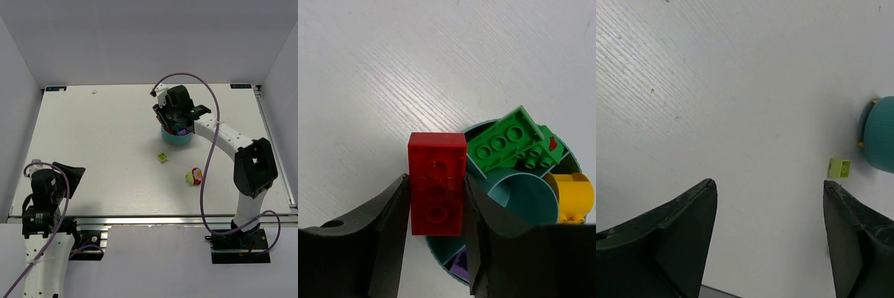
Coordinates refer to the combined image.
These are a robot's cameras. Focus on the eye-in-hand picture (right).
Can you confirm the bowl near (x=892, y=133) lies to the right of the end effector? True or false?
True.
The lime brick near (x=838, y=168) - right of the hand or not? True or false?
True.
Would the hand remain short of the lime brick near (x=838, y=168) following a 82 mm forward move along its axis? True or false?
True.
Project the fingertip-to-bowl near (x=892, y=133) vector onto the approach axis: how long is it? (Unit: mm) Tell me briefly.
Looks like 256 mm.
